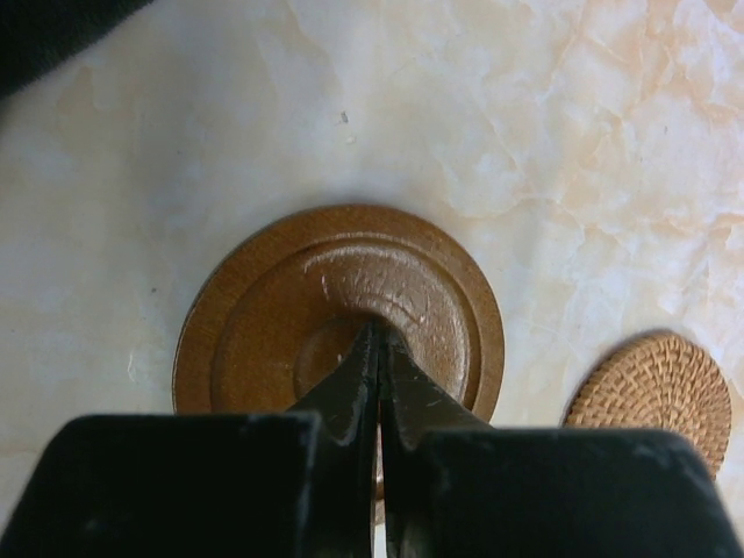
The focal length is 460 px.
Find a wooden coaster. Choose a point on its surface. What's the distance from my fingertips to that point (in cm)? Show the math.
Where the fingertips would meet: at (380, 338), depth: about 14.9 cm
Wooden coaster: at (274, 319), depth: about 14.2 cm
Forward = object depth - fingertip depth = 14.2 - 14.9 = -0.7 cm
Right of the fingertips: about -3.3 cm
Down from the fingertips: about -0.7 cm
Straight-line distance = sqrt(forward^2 + right^2 + down^2) = sqrt((-0.7)^2 + (-3.3)^2 + (-0.7)^2) = 3.4 cm
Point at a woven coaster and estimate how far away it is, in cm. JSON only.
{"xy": [659, 383], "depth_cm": 19.8}
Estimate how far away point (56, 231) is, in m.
0.124
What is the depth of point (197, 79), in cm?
13.0
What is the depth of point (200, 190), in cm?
13.4
